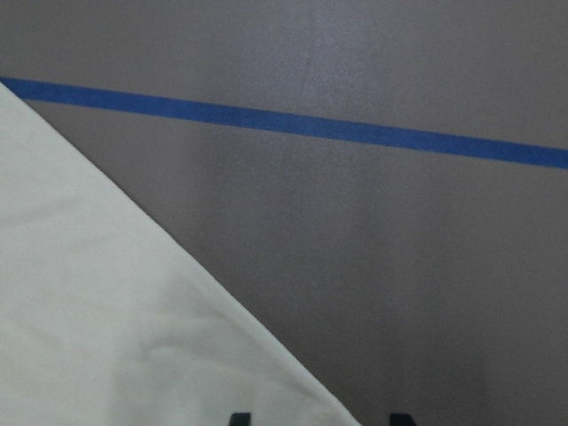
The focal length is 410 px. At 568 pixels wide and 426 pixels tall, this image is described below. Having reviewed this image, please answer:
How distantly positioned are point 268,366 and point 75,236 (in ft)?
0.318

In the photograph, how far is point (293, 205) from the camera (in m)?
0.182

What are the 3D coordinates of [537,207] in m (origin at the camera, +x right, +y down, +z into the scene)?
(0.114, -0.002, 0.185)

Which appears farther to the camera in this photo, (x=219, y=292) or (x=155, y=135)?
(x=155, y=135)

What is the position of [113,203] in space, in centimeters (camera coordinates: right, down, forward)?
(-7.5, -0.3, 17.8)

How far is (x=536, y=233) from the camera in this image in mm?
181

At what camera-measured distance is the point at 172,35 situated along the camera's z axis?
20.5cm

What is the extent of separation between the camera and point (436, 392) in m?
0.162

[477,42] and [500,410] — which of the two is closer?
[500,410]

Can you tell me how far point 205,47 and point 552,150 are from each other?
174 mm

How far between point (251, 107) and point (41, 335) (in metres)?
0.131

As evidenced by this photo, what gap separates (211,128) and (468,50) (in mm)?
135

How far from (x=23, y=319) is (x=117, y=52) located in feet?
0.423

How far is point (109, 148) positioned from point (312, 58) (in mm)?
106

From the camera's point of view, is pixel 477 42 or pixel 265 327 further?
pixel 477 42

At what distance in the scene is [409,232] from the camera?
180mm

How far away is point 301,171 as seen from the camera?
186mm

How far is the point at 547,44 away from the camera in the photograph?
0.209 m

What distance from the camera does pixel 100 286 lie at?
6.60 inches

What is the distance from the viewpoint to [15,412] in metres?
0.153

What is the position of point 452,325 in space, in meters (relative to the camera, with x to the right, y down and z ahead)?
(0.069, 0.047, 0.169)
